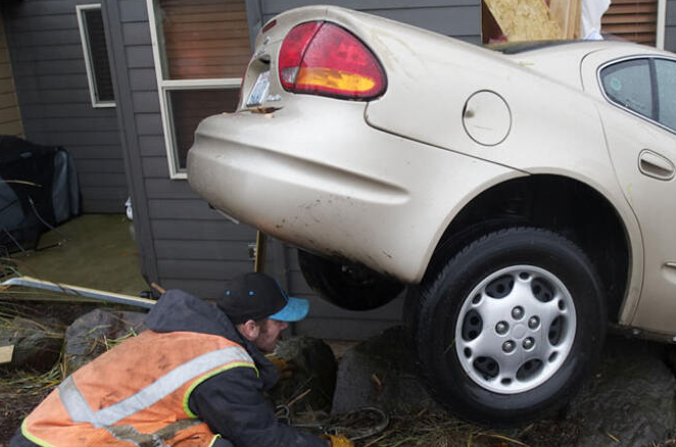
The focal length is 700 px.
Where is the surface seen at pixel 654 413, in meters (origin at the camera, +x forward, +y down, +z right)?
(3.08, 0.88, 1.45)

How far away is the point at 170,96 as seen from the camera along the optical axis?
6.15 metres

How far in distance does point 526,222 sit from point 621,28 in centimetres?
311

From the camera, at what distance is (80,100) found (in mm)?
9765

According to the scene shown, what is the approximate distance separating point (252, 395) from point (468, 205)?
42.3 inches

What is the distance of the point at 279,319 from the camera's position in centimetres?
287

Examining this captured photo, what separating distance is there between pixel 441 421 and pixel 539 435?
0.45 meters

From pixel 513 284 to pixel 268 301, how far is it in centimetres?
94

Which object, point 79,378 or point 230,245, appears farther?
point 230,245

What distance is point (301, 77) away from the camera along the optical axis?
8.54ft

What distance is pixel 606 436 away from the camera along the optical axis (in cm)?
303

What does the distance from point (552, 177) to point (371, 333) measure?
3.42 meters

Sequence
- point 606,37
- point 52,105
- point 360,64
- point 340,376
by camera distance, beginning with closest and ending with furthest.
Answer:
point 360,64 → point 340,376 → point 606,37 → point 52,105

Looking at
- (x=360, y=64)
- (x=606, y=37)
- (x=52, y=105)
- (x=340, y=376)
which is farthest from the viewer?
(x=52, y=105)

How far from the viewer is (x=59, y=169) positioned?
9829mm

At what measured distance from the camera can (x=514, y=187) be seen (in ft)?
9.14

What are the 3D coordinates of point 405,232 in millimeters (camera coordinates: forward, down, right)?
(2452, 30, 241)

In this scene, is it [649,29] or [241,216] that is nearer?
[241,216]

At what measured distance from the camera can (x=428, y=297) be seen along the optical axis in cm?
253

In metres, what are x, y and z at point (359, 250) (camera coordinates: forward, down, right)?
(2.51, 0.10, 0.08)

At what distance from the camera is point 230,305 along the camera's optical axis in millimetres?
2798

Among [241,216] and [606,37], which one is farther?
[606,37]

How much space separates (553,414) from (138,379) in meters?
1.83
